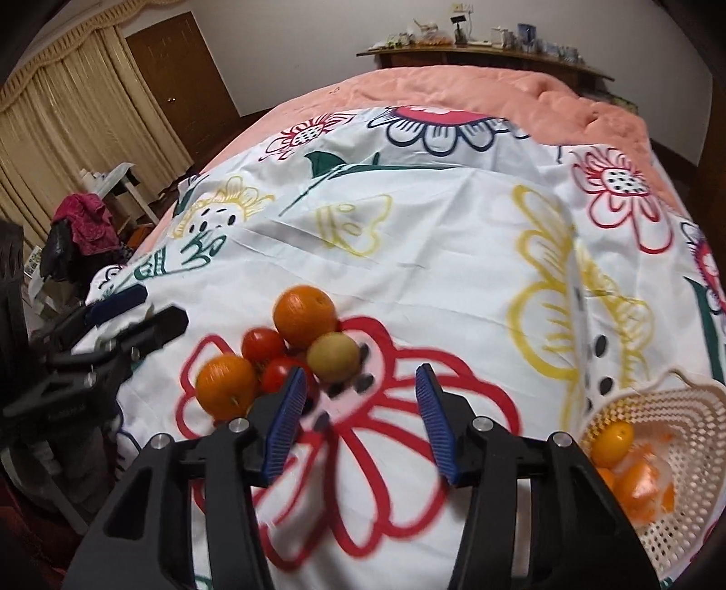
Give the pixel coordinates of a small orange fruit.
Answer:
(613, 438)

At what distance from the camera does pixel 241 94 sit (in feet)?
8.865

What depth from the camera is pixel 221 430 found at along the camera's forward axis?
73 mm

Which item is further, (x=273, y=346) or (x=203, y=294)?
(x=203, y=294)

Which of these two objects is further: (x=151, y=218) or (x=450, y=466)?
(x=151, y=218)

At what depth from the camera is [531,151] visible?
0.871 ft

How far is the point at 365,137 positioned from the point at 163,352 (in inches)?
13.13

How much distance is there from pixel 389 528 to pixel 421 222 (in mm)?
183

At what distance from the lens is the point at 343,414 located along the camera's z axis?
0.140 m

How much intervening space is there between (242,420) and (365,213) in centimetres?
17.0

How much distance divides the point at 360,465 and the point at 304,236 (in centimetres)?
16.8

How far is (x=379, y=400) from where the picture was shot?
137 mm

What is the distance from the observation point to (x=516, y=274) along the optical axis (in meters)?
0.143

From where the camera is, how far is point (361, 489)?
108 mm

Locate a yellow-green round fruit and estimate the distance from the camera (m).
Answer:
(334, 356), 0.147 m

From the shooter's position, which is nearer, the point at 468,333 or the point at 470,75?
the point at 468,333

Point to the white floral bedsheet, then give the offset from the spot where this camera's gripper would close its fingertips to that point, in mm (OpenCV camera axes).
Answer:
(431, 254), offset (43, -64, 41)

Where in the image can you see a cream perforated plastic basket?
(681, 477)

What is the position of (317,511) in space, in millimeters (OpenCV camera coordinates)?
(-21, 101, 104)

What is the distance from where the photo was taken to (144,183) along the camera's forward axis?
2.145m

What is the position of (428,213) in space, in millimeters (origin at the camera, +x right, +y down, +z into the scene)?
(48, -61, 189)
